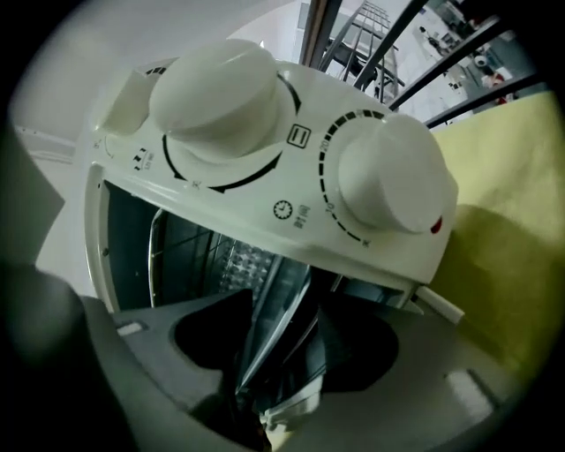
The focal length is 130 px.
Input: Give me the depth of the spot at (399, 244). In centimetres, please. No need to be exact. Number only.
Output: 5
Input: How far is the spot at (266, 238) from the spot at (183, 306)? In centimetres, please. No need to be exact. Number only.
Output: 4
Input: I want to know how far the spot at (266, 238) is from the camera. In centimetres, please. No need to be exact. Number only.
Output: 5
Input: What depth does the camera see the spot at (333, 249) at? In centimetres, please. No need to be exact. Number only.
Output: 5
